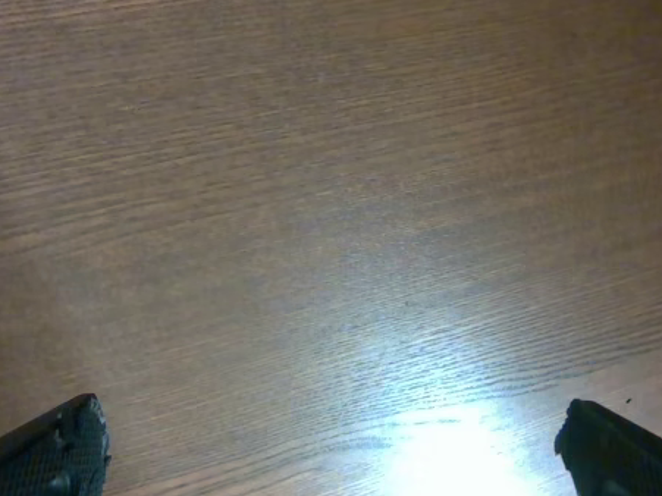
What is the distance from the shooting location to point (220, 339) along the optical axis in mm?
265

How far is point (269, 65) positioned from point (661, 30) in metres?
0.25

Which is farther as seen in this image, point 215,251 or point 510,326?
point 510,326

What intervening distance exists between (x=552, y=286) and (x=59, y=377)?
29.9 cm

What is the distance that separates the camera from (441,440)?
315 mm

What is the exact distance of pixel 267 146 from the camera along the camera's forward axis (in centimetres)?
25.1

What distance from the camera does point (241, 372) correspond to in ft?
0.89

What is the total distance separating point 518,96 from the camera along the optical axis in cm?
28.2

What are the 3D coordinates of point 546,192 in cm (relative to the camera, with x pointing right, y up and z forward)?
(13.7, 3.5, 30.0)

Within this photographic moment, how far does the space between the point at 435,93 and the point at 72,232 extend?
0.21 meters

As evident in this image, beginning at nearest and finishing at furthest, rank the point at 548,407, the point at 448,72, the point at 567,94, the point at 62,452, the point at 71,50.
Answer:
the point at 62,452 → the point at 71,50 → the point at 448,72 → the point at 567,94 → the point at 548,407

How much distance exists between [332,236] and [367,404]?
0.11 metres

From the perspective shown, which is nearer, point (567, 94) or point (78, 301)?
point (78, 301)

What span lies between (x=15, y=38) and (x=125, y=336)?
0.495 ft

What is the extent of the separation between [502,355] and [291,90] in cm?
21.5

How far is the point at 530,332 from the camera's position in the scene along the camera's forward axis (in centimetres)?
31.7

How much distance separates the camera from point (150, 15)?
0.23m

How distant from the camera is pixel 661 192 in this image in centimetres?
32.3

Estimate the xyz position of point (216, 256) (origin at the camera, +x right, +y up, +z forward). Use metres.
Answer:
(-0.061, -0.004, 0.255)

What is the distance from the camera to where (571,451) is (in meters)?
0.09

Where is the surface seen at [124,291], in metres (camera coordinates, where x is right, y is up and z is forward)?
(-0.107, -0.022, 0.247)

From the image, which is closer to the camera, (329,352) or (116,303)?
(116,303)

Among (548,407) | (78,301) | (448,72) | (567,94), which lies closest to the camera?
(78,301)
